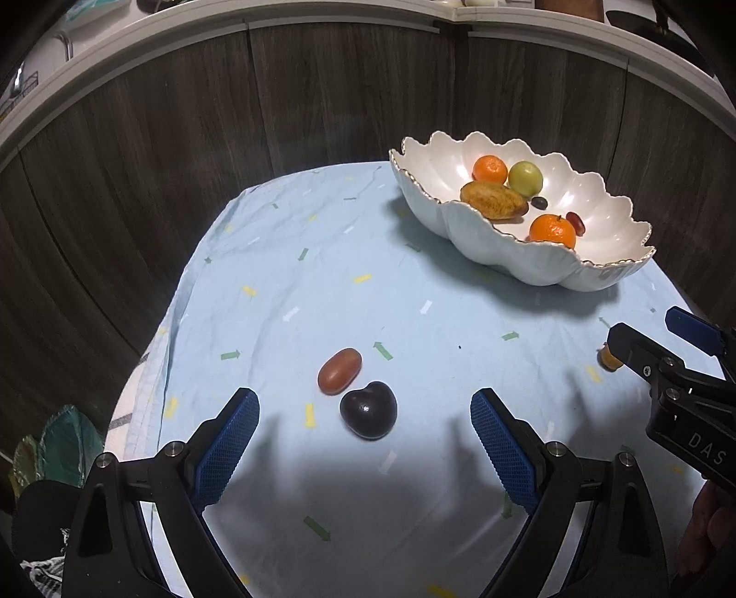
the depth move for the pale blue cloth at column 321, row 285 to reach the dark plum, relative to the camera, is closer
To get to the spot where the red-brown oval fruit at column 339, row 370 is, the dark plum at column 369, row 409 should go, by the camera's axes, 16 millimeters left, 14 millimeters up and 24 millimeters forward.
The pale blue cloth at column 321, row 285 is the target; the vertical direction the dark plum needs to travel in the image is up.
